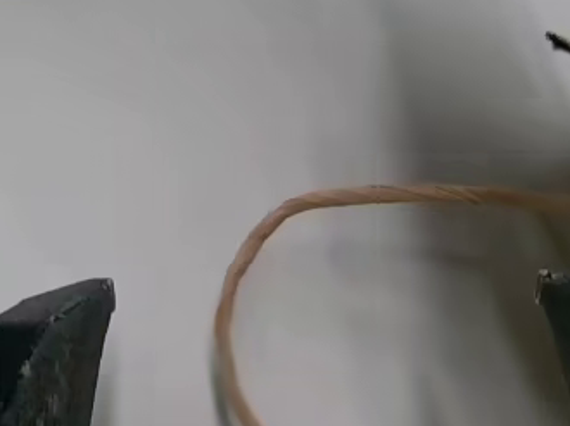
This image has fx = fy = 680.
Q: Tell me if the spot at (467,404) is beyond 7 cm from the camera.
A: yes
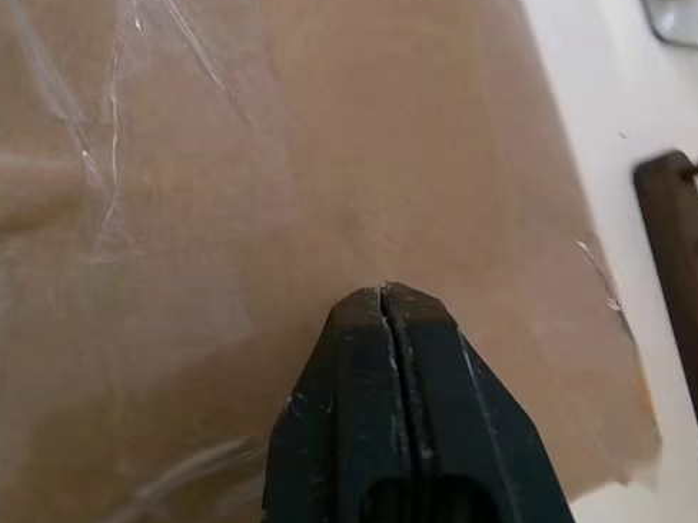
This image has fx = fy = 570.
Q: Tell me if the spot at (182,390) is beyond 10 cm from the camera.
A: no
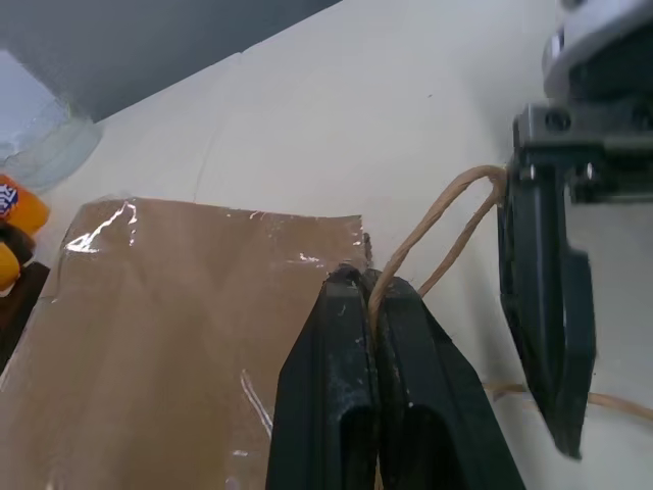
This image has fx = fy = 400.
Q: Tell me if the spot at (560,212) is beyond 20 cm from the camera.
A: no
